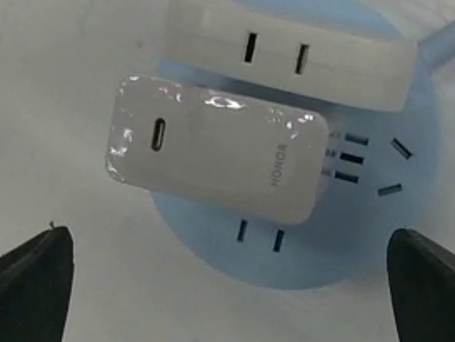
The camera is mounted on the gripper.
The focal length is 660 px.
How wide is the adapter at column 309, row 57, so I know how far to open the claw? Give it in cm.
Maybe 1.7 cm.

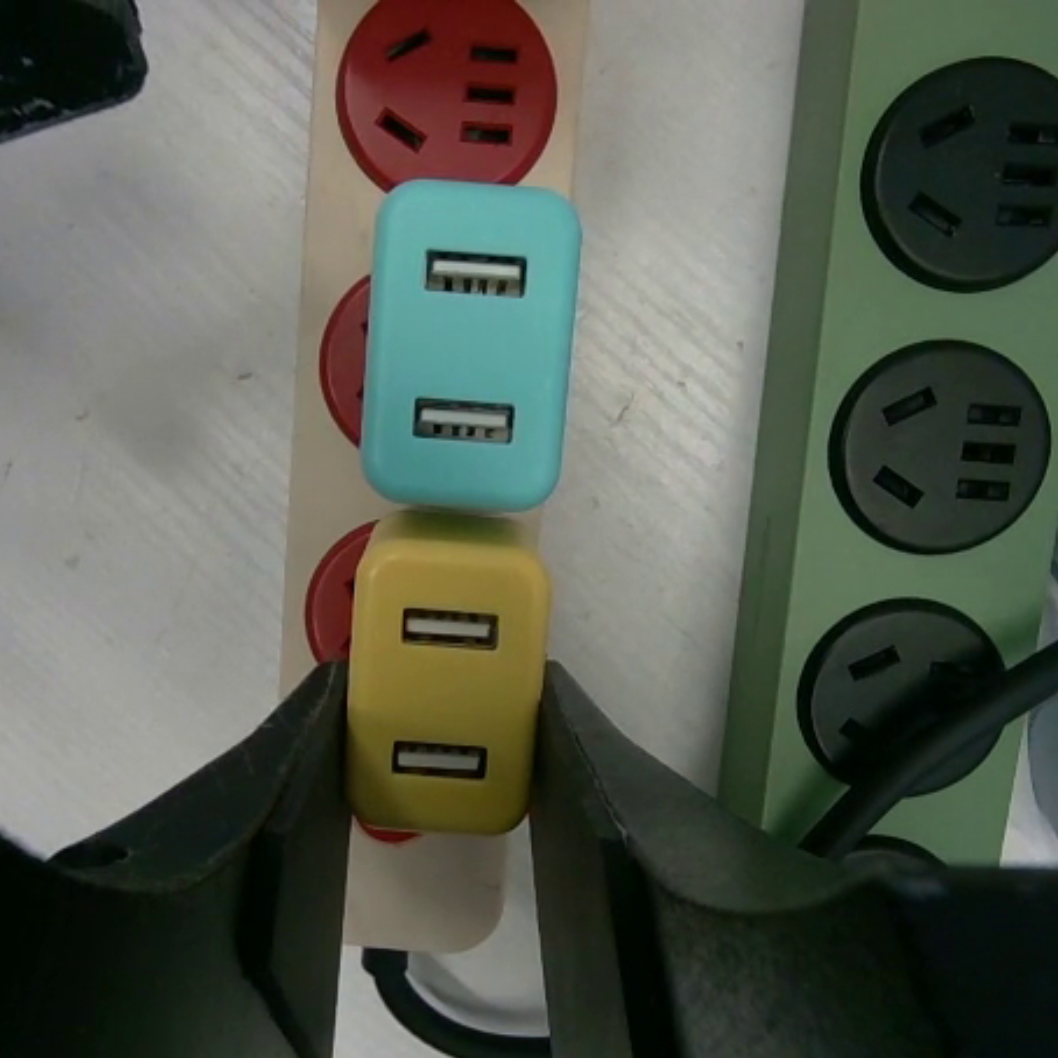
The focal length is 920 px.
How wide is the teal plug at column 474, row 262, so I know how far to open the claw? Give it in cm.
Maybe 2.5 cm.

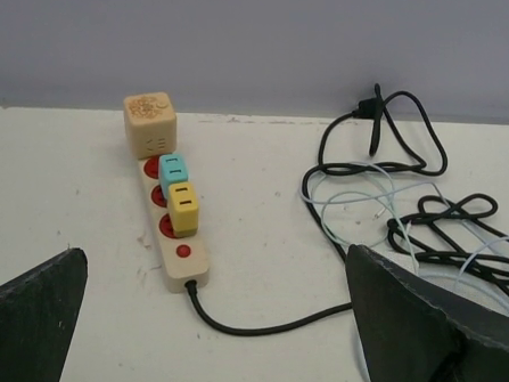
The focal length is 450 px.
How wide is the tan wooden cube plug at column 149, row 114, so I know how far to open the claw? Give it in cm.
Maybe 5.8 cm.

